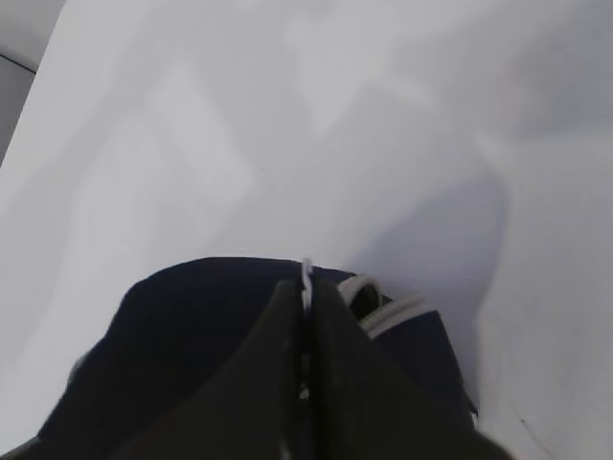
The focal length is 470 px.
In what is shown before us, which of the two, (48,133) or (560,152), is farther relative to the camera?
(48,133)

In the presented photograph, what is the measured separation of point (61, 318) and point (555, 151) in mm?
476

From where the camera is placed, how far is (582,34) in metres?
0.303

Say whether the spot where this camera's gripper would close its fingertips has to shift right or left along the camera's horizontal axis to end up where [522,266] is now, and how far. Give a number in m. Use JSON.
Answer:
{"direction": "right", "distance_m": 0.131}

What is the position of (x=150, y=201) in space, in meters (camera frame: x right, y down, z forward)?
(-0.158, -0.011, 0.472)

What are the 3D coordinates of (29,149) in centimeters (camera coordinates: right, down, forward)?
(-36.6, -8.2, 62.2)

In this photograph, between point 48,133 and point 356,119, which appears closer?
point 356,119

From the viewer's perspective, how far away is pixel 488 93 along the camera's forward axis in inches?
12.76

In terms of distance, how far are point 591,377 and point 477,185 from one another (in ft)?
0.418

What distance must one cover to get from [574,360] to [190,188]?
1.104 ft

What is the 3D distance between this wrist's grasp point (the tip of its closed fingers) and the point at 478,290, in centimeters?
20.7

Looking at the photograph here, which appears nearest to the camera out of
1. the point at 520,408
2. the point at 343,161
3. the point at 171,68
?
the point at 520,408

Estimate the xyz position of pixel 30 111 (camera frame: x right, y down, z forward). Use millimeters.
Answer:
(-379, -138, 646)

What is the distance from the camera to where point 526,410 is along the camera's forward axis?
268mm

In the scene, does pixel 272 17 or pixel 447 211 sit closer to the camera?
pixel 447 211

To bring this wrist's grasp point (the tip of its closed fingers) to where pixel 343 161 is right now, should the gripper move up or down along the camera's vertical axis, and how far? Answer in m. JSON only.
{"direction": "up", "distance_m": 0.066}

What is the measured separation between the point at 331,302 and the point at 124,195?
44.0 centimetres

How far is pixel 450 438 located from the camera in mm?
59

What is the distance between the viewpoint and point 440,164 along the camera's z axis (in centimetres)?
32.8

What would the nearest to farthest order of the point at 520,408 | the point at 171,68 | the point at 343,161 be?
the point at 520,408 < the point at 343,161 < the point at 171,68

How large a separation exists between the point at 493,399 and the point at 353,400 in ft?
0.807

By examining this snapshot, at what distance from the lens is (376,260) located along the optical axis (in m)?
0.335

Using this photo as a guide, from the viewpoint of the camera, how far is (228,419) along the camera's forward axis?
0.064 m

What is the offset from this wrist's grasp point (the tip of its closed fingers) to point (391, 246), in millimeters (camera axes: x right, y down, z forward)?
(60, -1, 211)

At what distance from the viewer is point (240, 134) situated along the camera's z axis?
433 mm

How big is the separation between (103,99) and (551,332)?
520 mm

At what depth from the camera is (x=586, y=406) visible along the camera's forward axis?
0.255 m
